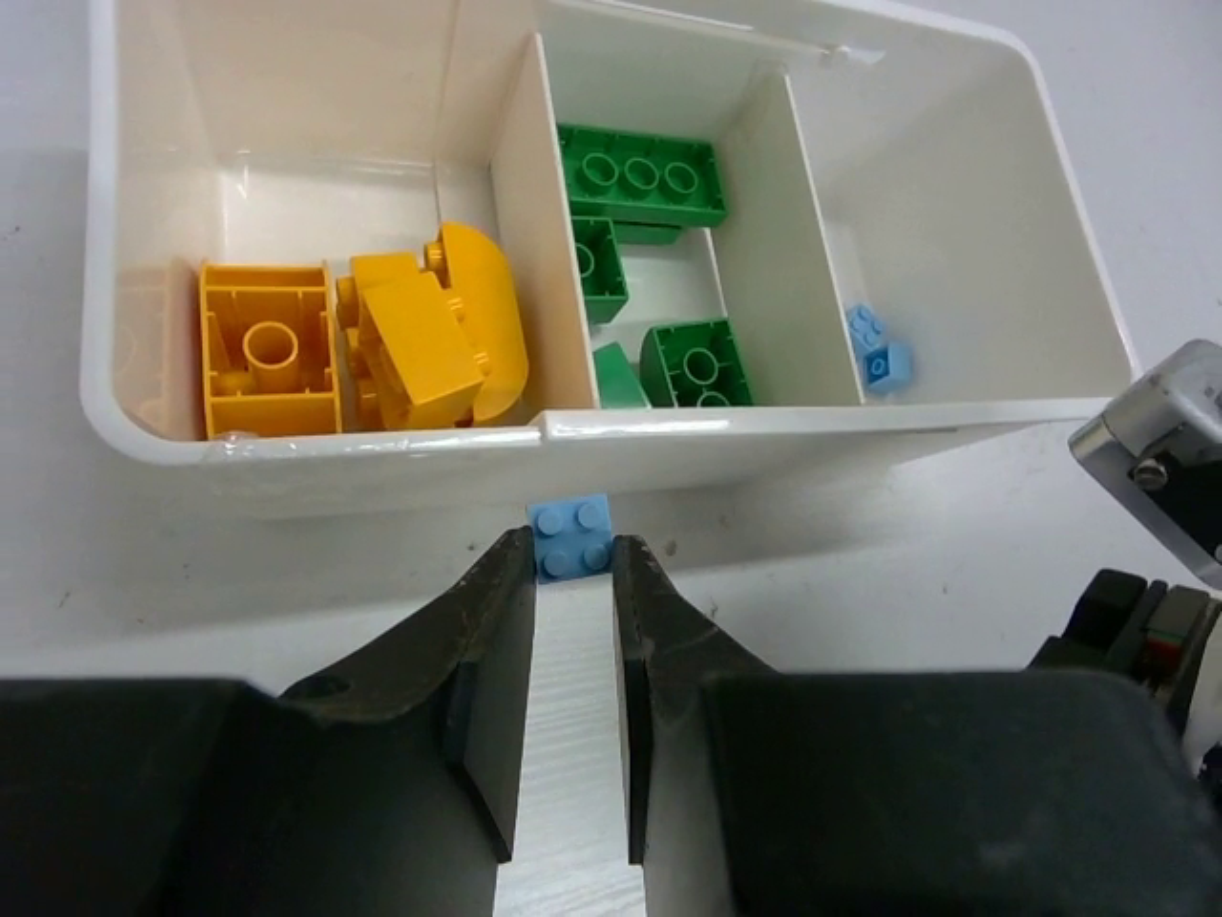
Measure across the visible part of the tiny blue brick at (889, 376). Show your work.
Real size ≈ 1.8 cm
Edges: (886, 347), (891, 393)
Size in the image = √((891 − 886)² + (393 − 347)²) = 46 px
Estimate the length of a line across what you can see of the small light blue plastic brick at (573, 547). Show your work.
Real size ≈ 1.6 cm
Edges: (566, 501), (578, 576)
Size in the image = √((578 − 566)² + (576 − 501)²) = 76 px
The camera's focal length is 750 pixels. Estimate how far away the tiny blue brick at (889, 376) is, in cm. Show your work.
Depth = focal length × real size ÷ size in the image = 750 × 1.8 ÷ 46 = 29.3 cm
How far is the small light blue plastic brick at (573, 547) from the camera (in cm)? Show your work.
Depth = focal length × real size ÷ size in the image = 750 × 1.6 ÷ 76 = 15.8 cm
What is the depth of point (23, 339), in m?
0.207
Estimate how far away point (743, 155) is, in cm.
26.7
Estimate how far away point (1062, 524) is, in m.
0.338
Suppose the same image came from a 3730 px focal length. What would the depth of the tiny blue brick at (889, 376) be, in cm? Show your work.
Depth = focal length × real size ÷ size in the image = 3730 × 1.8 ÷ 46 = 146.0 cm
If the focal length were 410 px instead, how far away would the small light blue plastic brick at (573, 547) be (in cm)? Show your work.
Depth = focal length × real size ÷ size in the image = 410 × 1.6 ÷ 76 = 8.6 cm
